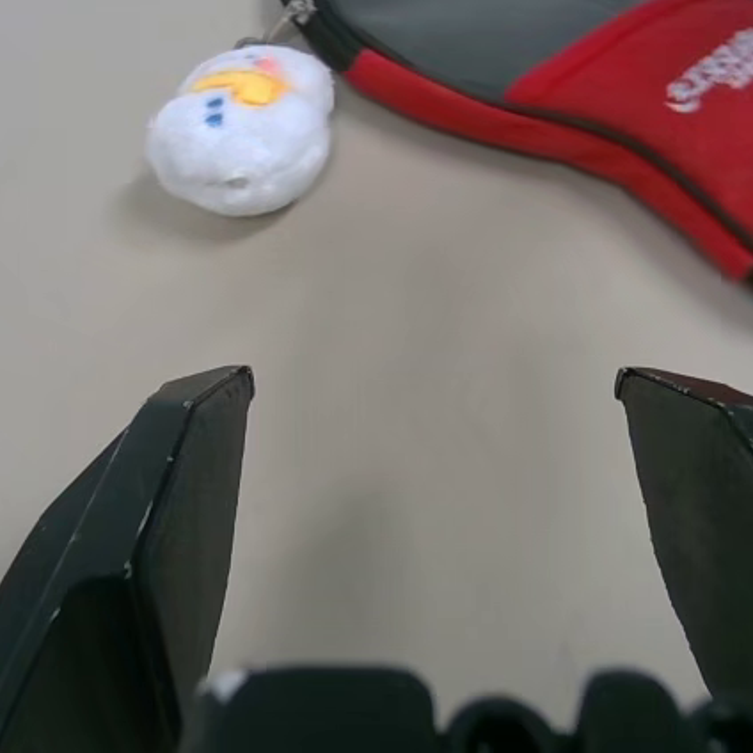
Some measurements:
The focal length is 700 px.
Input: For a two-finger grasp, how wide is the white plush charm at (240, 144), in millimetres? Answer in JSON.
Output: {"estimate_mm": 52}
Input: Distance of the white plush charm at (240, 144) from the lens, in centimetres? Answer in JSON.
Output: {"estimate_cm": 20.0}
